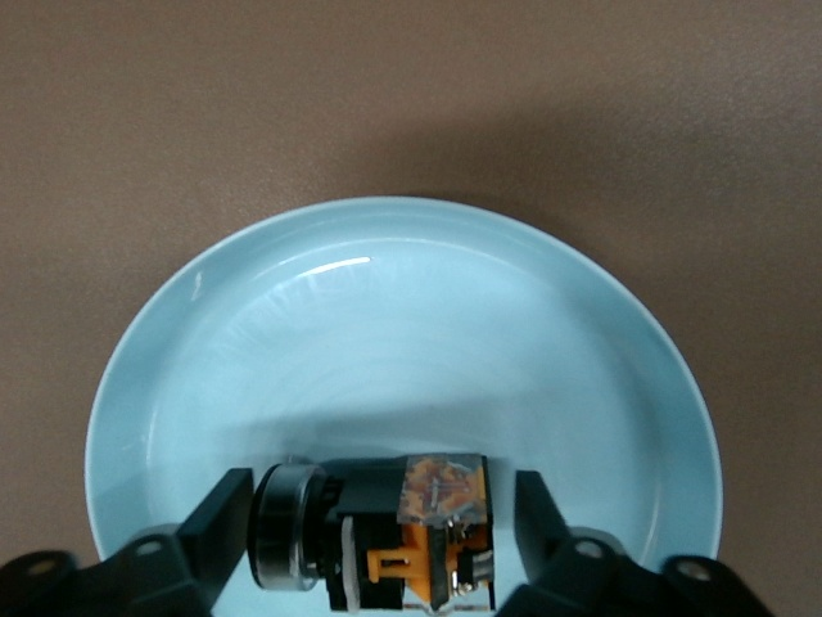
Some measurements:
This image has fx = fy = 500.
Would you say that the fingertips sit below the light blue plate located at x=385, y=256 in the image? yes
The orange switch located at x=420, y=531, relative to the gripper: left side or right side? right
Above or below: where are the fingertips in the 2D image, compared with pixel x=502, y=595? above
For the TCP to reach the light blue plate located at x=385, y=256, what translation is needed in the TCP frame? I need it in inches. right 0.1 inches / up 3.2 inches / back 0.8 inches
